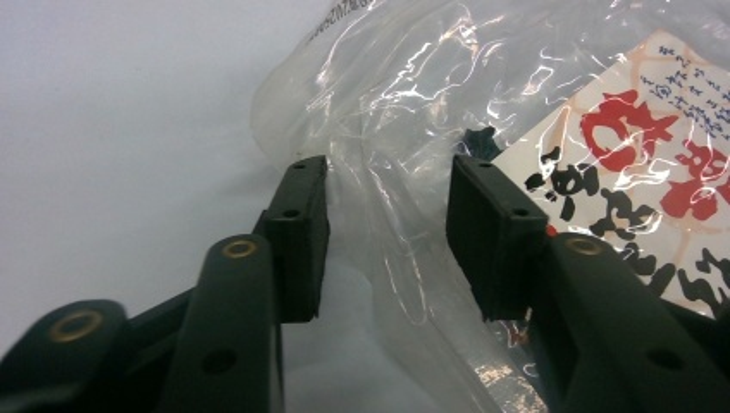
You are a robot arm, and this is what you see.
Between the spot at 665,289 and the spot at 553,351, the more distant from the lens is the spot at 665,289.
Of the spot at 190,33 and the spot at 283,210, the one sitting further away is the spot at 190,33.
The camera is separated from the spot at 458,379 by 94 millimeters.
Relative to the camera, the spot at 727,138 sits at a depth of 112 millimeters.
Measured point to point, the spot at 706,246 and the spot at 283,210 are 112 millimeters apart.
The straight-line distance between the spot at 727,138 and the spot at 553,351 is 104 millimeters.
